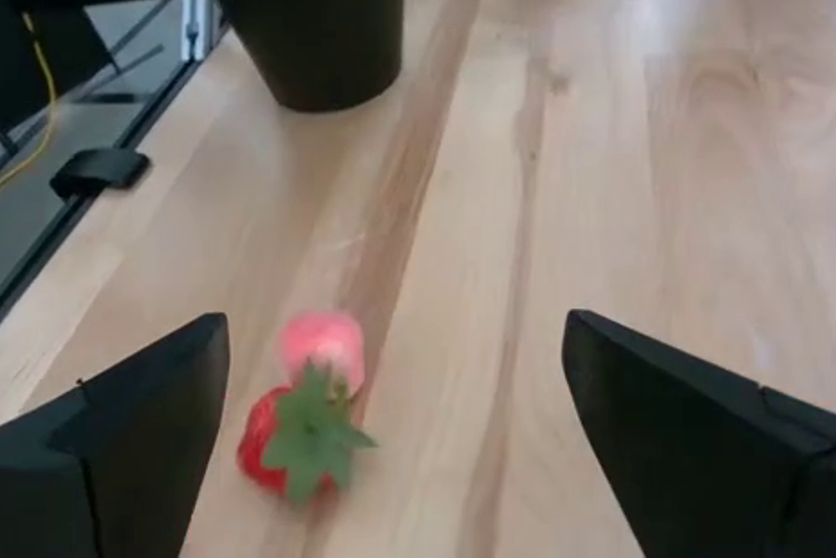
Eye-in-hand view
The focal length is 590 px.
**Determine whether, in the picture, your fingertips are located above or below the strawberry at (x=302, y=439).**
Above

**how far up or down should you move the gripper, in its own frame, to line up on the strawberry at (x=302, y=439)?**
2.3 inches down

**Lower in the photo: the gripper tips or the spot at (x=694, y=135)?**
The gripper tips

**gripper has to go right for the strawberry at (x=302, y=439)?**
No

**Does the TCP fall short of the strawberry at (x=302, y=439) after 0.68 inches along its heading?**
Yes

